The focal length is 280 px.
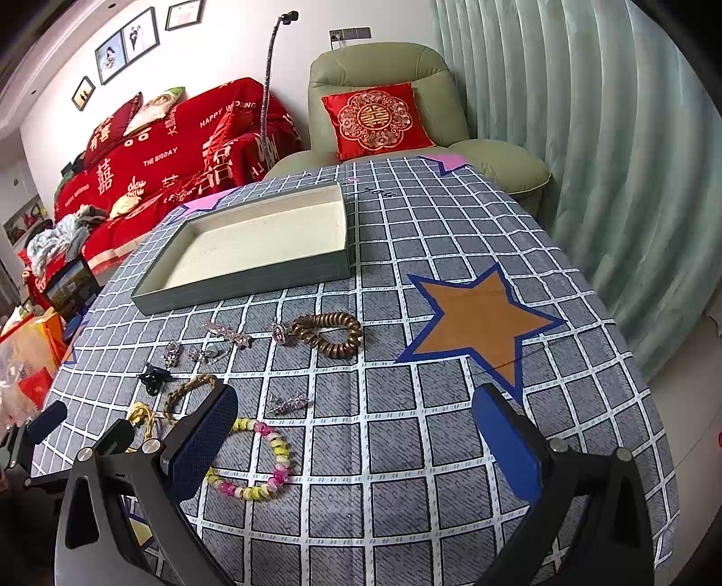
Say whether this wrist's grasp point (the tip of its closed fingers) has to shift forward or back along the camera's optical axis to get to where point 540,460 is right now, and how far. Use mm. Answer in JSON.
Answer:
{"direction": "back", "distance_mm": 75}

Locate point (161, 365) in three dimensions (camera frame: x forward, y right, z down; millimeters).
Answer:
(235, -200, 59)

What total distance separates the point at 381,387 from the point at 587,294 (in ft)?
0.795

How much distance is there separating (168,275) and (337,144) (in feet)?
3.220

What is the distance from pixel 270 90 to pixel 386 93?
0.871 m

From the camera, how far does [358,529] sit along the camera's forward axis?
126mm

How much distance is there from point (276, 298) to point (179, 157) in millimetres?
1725

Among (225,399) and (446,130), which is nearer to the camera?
(225,399)

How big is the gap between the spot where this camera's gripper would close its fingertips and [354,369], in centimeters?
7.9

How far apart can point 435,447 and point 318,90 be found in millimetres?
1467

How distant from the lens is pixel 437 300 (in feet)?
0.807

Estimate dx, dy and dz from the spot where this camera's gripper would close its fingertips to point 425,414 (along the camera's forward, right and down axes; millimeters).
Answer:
(46, 48, 36)

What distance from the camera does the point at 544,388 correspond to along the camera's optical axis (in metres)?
0.168

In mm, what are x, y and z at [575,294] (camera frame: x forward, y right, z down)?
(222, 232, -15)

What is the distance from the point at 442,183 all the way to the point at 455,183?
0.023 meters

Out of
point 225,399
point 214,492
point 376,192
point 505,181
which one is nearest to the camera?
point 225,399

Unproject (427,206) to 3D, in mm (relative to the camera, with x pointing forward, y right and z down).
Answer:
(383, 110, -152)

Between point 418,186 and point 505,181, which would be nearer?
point 418,186

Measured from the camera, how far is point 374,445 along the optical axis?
164 mm

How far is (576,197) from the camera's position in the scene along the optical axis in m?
0.586

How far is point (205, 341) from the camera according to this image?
0.250 meters

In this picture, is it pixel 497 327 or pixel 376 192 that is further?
pixel 376 192

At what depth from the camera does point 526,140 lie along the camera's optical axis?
802mm

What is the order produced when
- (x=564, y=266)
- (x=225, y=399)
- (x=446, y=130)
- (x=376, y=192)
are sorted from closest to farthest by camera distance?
(x=225, y=399), (x=564, y=266), (x=376, y=192), (x=446, y=130)

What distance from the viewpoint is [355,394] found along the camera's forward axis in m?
0.193

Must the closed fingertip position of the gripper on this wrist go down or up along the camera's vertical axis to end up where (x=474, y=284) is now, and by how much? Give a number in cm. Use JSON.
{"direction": "up", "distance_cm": 6.0}

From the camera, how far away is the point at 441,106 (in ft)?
3.281
